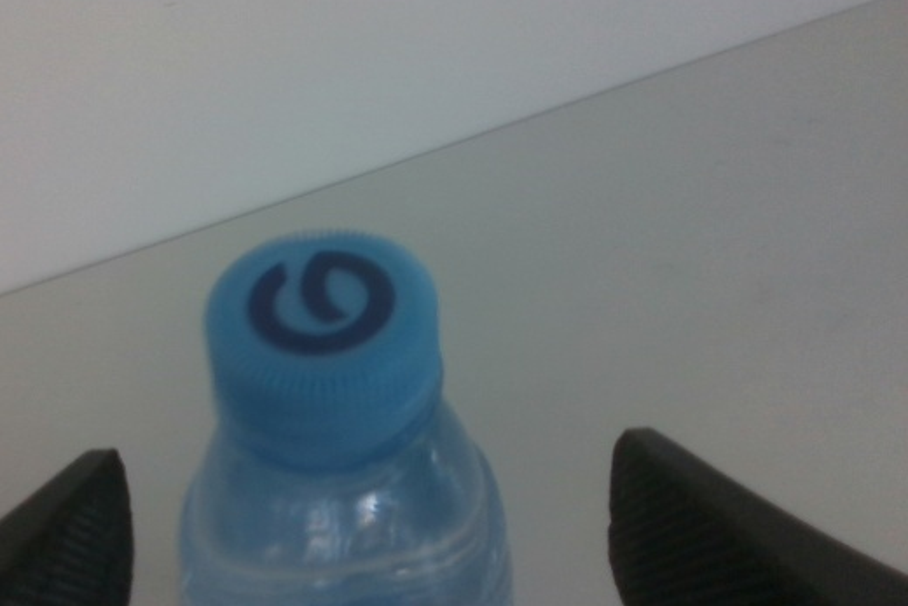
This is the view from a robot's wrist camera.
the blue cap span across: 9 centimetres
